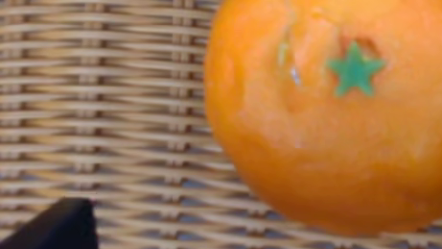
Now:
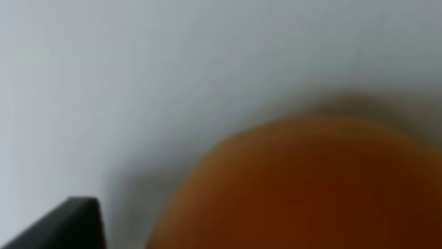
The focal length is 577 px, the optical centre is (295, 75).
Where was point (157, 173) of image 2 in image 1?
out of view
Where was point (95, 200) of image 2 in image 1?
on the gripper
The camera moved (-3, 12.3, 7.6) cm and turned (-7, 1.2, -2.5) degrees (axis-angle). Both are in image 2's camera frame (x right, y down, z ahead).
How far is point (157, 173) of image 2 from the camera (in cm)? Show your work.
Match in image 1: out of view, so can't triangulate
Depth ≈ 12.7 cm
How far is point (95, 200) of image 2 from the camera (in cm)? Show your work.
Match in image 1: it moves with the camera, so can't triangulate
Depth ≈ 11.6 cm
